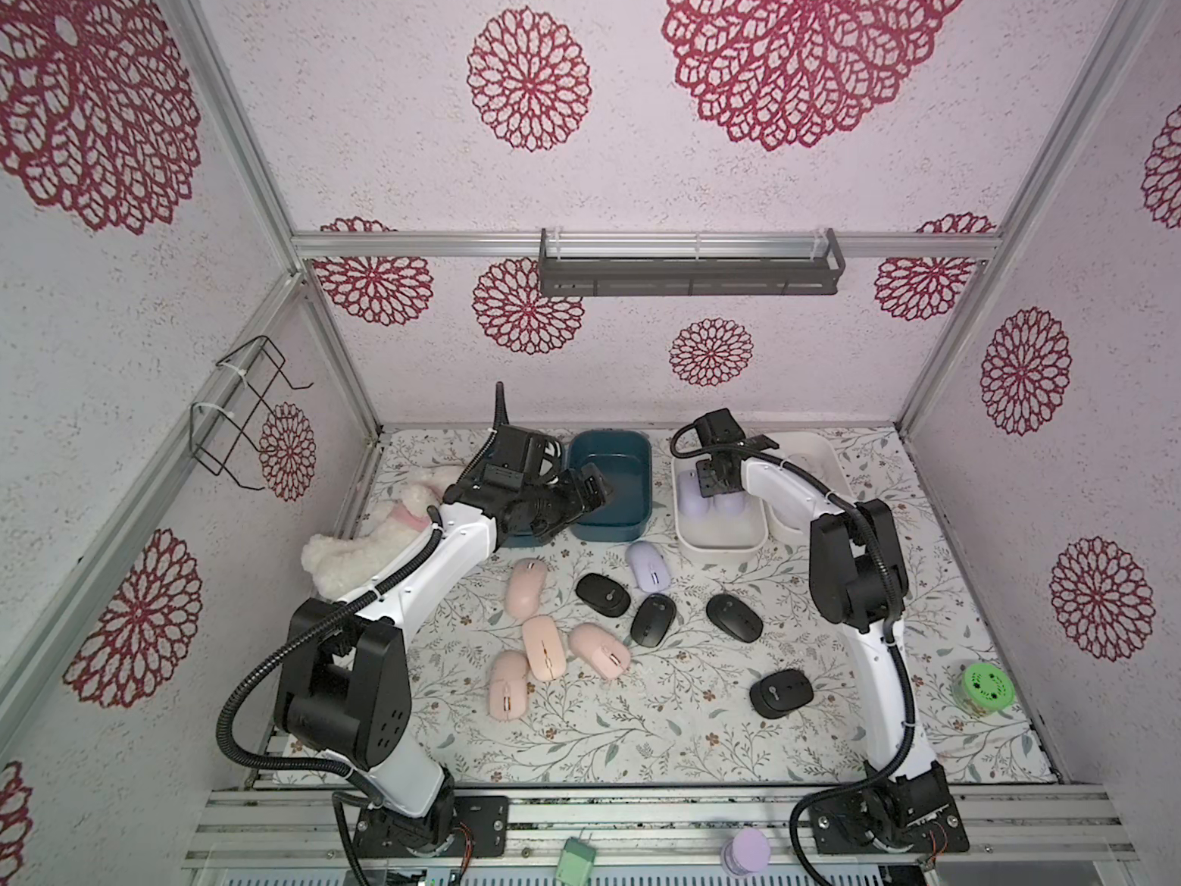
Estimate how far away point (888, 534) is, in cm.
63.7
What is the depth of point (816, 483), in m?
0.69
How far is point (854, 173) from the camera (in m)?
0.88
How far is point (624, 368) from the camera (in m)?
1.17
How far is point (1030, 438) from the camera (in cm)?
92.7
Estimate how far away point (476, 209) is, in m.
0.91
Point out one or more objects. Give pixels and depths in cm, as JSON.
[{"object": "green connector block", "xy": [576, 859], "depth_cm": 71.1}, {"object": "purple round cap", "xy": [746, 850], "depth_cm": 65.9}, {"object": "green round toy", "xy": [985, 687], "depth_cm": 83.0}, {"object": "white plush dog toy", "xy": [320, 554], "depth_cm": 95.3}]
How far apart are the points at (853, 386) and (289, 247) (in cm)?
110.7
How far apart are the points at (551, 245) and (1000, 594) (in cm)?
99.3
